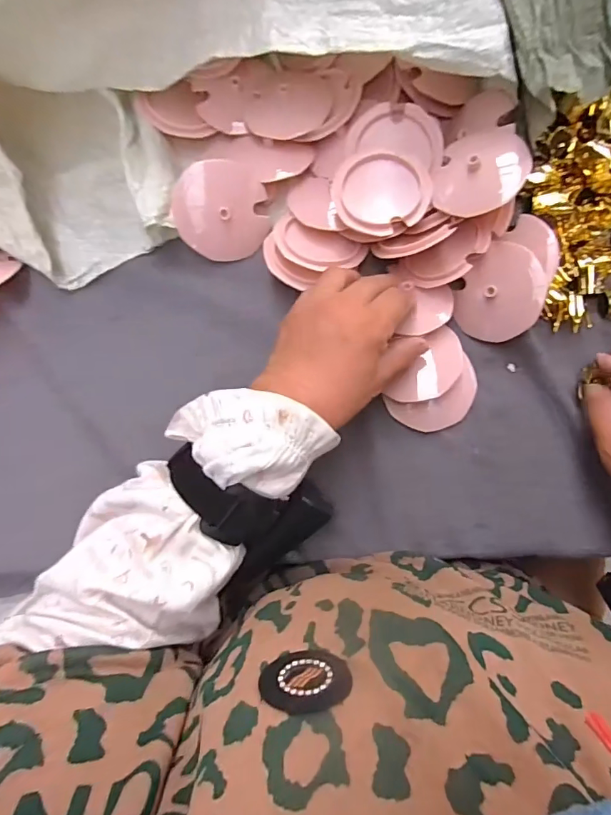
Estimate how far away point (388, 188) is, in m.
0.352
